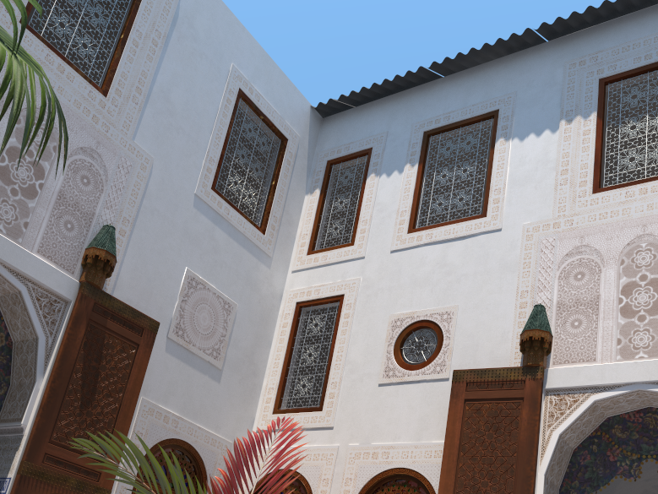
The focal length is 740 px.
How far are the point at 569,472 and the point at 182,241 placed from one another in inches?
119

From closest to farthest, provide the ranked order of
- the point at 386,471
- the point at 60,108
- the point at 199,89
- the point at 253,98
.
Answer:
the point at 60,108
the point at 386,471
the point at 199,89
the point at 253,98

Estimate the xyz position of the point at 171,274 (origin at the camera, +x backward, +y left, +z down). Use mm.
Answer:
(-5196, 1086, 190)

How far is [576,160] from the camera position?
5.16 metres

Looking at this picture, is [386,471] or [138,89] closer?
[386,471]

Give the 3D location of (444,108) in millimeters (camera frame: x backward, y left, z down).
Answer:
(-6225, -929, -1086)

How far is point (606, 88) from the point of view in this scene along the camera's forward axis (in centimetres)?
550

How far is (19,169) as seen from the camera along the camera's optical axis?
4.41 metres

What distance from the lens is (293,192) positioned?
6.54 meters

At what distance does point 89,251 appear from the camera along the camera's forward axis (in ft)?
15.1

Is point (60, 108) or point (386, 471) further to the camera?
point (386, 471)

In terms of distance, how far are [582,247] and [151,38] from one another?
10.6 feet

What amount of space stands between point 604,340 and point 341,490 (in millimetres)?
1933

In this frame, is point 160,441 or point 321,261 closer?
point 160,441

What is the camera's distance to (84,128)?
485cm

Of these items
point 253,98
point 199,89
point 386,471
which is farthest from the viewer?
point 253,98

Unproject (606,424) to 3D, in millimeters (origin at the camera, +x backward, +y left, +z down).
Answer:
(-4285, -1665, 1046)

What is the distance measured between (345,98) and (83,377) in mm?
3650

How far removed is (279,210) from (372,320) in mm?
1408

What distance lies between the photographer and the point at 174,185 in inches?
212

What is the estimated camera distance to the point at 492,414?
436 centimetres

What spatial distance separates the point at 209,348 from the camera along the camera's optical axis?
5.33m

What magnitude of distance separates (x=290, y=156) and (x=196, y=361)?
2.16 metres
